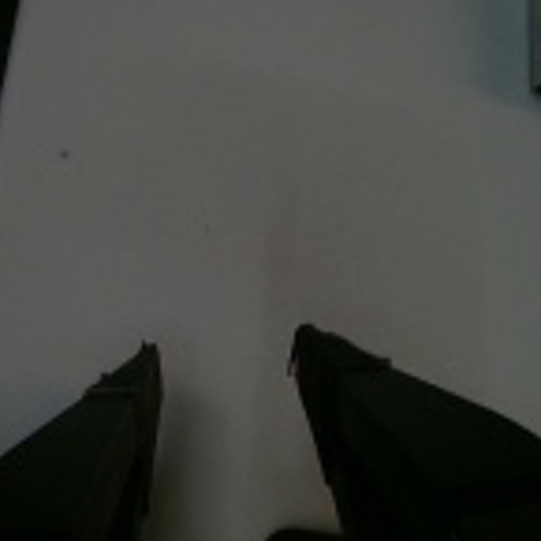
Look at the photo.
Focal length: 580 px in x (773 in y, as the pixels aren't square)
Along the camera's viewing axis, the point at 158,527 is 0.154 meters out.
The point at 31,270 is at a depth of 0.161 meters.
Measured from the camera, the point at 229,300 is 0.173 meters away.
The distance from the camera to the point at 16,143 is 0.168 meters.
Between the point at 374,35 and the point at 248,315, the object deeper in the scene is the point at 374,35.
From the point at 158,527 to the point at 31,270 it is 0.066 meters.
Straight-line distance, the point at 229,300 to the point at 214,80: 0.056 meters.
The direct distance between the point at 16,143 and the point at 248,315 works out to 0.080 meters.
